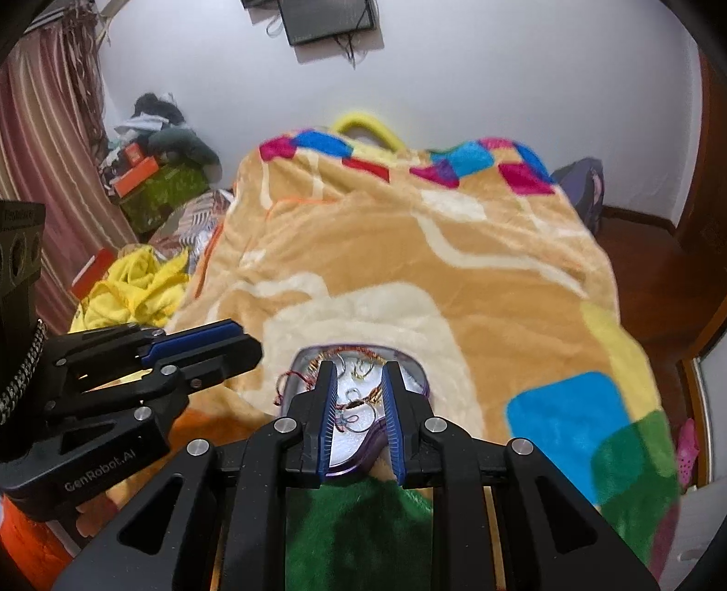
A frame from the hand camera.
What is the direct line distance between the surface at 414,185 and the surface at 150,289? A rough figure will do.

Approximately 59 cm.

Which is more close to camera, the surface at 311,105 or the surface at 414,185?

The surface at 414,185.

Is the surface at 342,348 further back in the scene than the surface at 471,294?

No.

